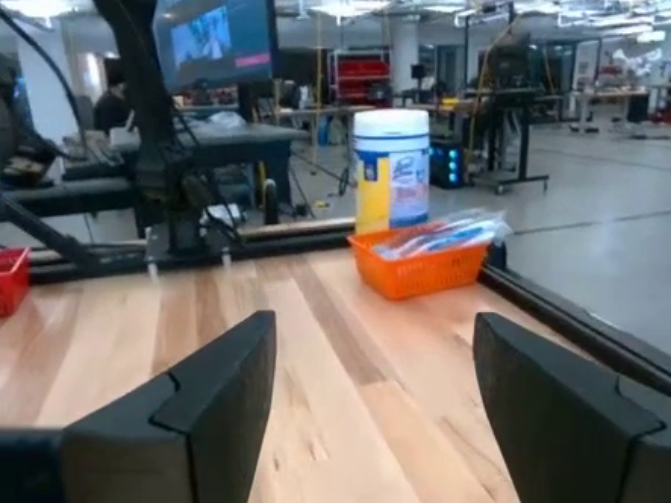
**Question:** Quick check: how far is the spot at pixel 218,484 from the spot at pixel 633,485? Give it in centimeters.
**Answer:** 5cm.

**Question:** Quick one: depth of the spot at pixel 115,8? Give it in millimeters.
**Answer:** 592mm.

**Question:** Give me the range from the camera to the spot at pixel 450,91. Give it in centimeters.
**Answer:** 505cm.

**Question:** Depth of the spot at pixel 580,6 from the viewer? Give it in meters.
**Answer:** 5.18m.

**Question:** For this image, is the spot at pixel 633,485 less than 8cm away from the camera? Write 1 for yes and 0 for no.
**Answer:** 1

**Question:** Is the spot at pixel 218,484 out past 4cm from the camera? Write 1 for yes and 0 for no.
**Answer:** 1

